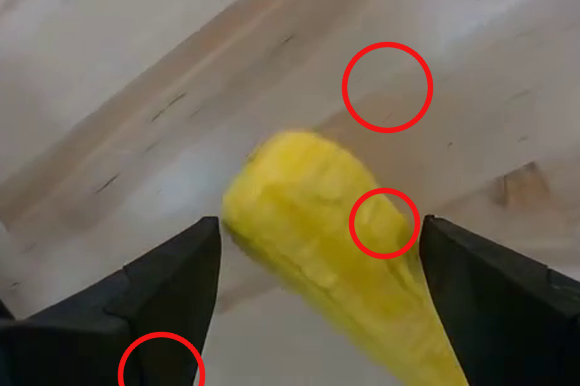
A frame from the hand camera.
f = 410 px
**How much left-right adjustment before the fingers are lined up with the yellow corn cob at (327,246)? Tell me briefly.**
0.2 centimetres to the right or so.

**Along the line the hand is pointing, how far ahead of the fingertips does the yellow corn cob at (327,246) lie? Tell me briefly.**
Roughly 0.8 centimetres.

